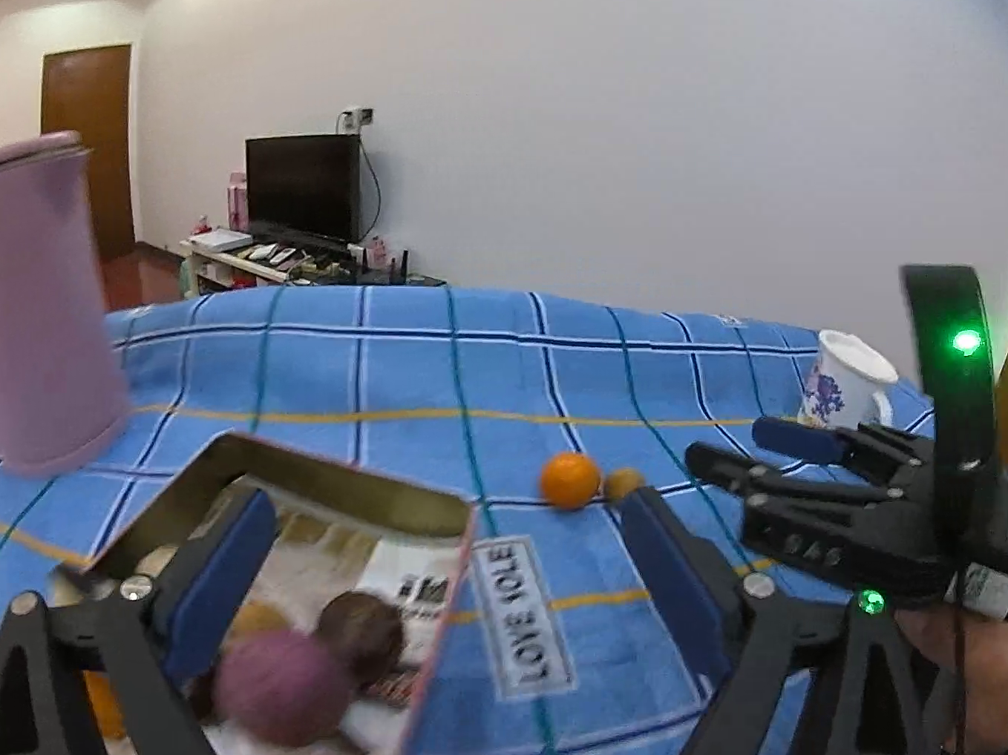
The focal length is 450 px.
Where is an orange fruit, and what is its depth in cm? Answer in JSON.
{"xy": [571, 480], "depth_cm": 26.0}
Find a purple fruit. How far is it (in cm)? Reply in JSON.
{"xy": [279, 684], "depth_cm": 11.3}
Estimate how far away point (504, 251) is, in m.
1.525
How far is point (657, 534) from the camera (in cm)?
9.1
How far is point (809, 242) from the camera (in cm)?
93.3
